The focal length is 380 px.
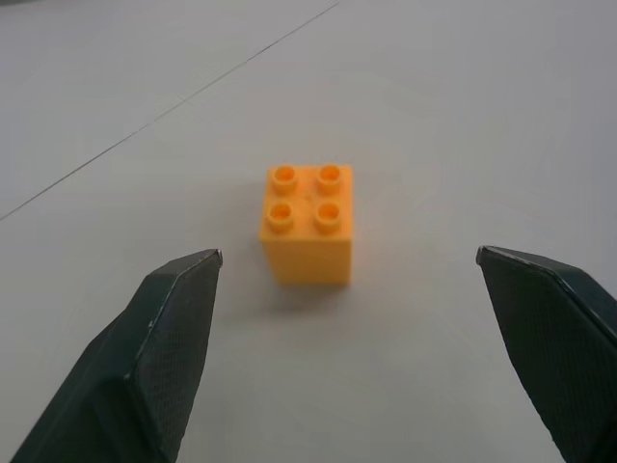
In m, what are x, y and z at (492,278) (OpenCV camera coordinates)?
(0.046, 0.011, 0.094)

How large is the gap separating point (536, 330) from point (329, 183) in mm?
78

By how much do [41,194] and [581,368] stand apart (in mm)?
245

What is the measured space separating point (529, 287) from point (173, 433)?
0.074m

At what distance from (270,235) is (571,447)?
0.312ft

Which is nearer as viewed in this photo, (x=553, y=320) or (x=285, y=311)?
(x=553, y=320)

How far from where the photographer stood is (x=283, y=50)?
10.34 inches

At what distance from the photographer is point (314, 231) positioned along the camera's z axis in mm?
129

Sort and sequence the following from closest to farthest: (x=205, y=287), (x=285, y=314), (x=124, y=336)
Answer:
(x=124, y=336) → (x=205, y=287) → (x=285, y=314)

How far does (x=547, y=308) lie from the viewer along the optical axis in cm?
7.1

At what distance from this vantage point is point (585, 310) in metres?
0.063

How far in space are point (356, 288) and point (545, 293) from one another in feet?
0.278

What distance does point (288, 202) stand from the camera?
134 mm

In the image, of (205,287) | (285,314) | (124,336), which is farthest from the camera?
(285,314)

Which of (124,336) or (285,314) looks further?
(285,314)

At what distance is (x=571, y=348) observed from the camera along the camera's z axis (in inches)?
2.57

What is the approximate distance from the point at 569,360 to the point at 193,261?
76 millimetres

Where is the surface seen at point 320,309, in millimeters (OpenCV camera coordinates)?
(5, 30, 149)

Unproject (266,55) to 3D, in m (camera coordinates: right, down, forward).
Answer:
(-0.029, -0.123, 0.262)

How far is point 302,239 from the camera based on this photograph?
128 millimetres

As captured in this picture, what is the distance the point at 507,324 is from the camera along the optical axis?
0.086 metres

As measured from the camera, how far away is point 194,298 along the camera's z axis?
0.260ft
